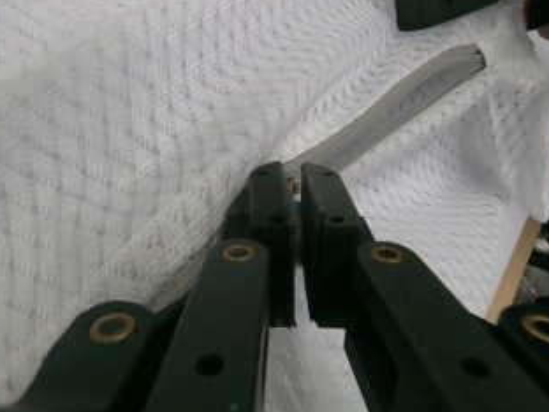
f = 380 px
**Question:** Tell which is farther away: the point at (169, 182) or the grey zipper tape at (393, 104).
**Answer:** The grey zipper tape at (393, 104).

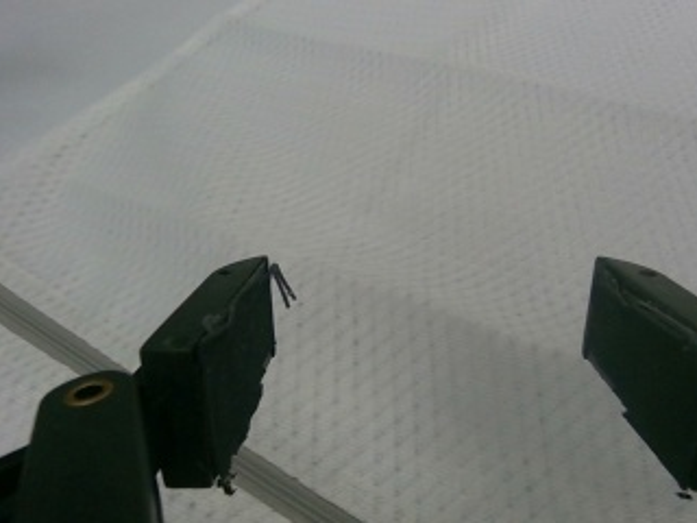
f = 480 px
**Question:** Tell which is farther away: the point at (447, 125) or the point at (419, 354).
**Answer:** The point at (447, 125).

